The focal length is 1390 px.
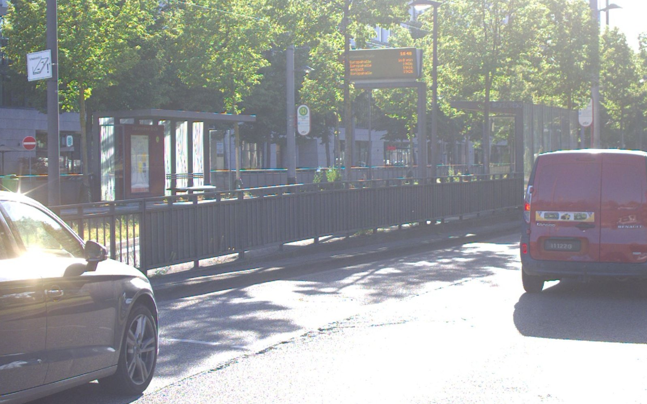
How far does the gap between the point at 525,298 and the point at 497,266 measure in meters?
4.97

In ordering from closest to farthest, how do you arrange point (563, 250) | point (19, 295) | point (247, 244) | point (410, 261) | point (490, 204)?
point (19, 295) < point (563, 250) < point (247, 244) < point (410, 261) < point (490, 204)

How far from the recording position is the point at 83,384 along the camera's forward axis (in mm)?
8269

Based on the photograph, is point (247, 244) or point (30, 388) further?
point (247, 244)

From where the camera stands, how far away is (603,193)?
15905 mm

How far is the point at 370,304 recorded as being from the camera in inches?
620

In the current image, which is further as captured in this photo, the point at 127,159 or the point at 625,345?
the point at 127,159

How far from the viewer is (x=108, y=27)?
3715cm

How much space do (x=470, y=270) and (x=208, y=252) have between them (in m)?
4.64

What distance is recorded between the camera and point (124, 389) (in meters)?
8.85

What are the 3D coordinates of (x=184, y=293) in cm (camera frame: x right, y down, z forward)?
(-159, 104, 1579)

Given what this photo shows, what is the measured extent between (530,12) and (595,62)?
9.09 m

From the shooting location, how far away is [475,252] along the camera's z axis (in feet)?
80.8

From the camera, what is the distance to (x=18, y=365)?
7394 millimetres

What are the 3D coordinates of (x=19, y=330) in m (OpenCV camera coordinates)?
(-1.64, 0.69, 7.44)

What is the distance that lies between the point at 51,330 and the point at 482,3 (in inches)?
1039

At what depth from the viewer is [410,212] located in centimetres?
2574

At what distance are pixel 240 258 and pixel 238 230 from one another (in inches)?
21.8

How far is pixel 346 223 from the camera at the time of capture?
22532 mm

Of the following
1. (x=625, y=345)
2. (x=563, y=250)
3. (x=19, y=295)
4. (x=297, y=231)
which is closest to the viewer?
(x=19, y=295)

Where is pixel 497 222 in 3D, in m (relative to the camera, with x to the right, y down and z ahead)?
(3.87, 0.45, 31.01)

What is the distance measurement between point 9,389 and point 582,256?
9951mm

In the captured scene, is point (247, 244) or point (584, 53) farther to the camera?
point (584, 53)
